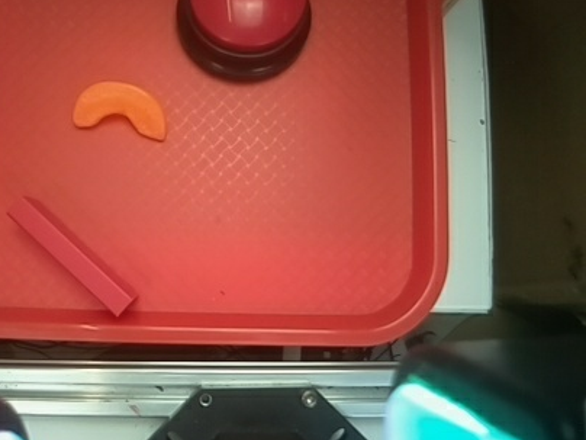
For my depth test, please say which of the red dome button seen at column 242, row 5 and the surface at column 480, row 31 is the farther object.
surface at column 480, row 31
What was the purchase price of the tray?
The purchase price of the tray cannot be determined from the photograph.
How far does the camera sit from the small orange crescent seen at column 121, row 109, in centimeters? Leave out the unit.
30.5
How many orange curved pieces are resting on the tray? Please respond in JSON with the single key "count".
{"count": 1}
In terms of distance to the camera, which is greater: the red rectangular block seen at column 70, row 254 or the red tray seen at column 354, row 260?
red tray
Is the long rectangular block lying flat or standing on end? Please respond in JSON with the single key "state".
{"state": "lying flat"}
Give me the direct distance from the surface at column 126, row 86 to the red dome button seen at column 242, row 5. Give it in centimeters. Leave out the unit.
8.9
